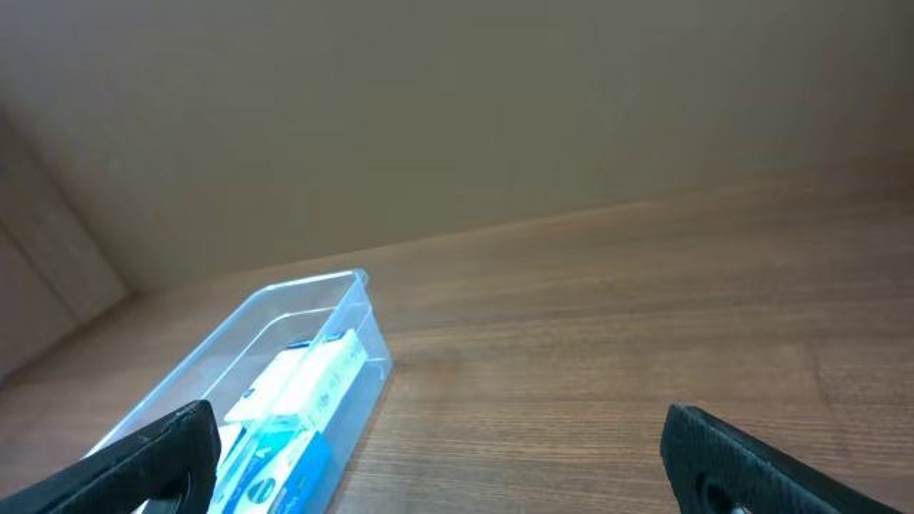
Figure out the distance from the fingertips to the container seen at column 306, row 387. 28.2 cm in a straight line.
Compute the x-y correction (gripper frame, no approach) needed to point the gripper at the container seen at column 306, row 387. The gripper should go 11.1 cm left and 16.3 cm down.
